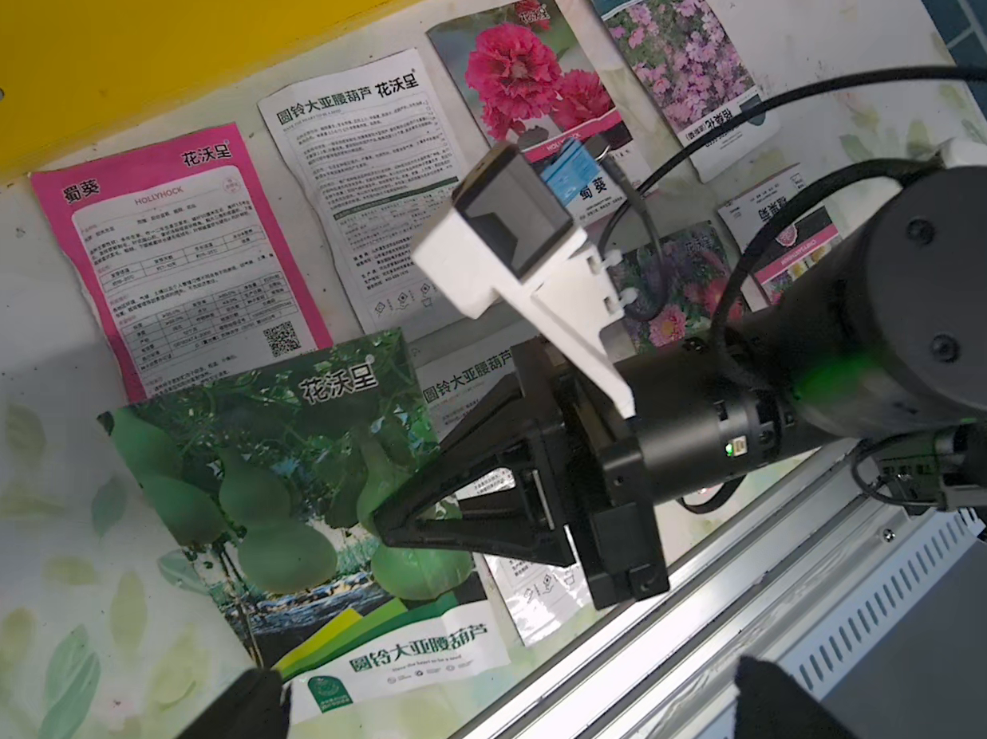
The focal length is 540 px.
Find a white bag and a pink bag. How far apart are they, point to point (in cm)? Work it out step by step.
White bag: pixel (372, 180), depth ≈ 34.9 cm
Pink bag: pixel (183, 254), depth ≈ 30.7 cm
Difference in the image plane ≈ 11.1 cm
Depth difference = 34.9 - 30.7 = 4.2 cm
Distance = sqrt(difference in the image plane^2 + depth difference^2) = sqrt(11.1^2 + 4.2^2) = 11.9 cm
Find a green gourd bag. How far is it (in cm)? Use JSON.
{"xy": [290, 485], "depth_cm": 18.8}
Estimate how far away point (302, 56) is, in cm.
35.1
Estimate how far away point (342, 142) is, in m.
0.347
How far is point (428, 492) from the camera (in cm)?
18.9
